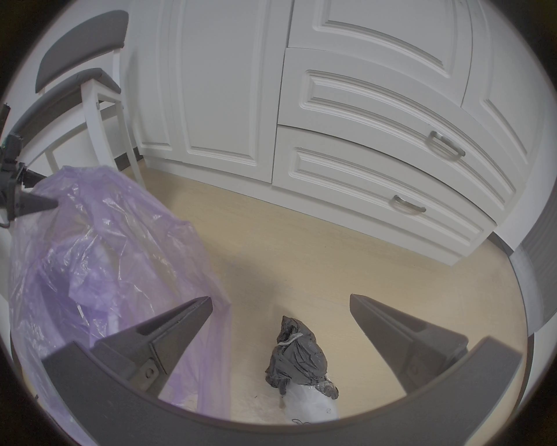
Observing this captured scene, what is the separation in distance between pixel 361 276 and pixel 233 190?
50.9cm

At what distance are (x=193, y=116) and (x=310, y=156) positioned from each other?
395 millimetres

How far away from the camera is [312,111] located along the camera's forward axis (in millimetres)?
282

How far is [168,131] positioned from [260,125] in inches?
16.08

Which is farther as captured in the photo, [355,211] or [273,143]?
[355,211]

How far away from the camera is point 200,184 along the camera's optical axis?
57.3 cm

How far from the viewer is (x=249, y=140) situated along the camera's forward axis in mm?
384

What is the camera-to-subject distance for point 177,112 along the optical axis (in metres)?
0.38

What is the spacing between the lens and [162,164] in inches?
23.53

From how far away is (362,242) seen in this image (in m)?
0.44

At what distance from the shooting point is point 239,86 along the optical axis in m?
0.29

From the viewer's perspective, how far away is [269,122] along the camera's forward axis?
0.33 metres

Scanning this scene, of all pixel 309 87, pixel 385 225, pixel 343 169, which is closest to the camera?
pixel 309 87

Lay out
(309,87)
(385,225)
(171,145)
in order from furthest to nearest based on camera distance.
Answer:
1. (171,145)
2. (385,225)
3. (309,87)

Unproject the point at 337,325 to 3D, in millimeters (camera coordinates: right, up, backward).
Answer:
(127, -215, -270)

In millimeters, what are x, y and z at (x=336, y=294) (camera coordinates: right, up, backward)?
(138, -166, -319)

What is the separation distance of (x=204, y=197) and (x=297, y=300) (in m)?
0.46

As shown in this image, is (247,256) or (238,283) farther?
(247,256)

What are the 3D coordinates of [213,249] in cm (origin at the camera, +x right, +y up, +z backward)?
(-17.1, -6.8, -37.3)

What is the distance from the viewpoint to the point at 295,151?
36.5cm

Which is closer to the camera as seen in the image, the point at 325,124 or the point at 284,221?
the point at 325,124

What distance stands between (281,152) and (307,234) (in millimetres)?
246

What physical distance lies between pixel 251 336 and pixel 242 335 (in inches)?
0.66
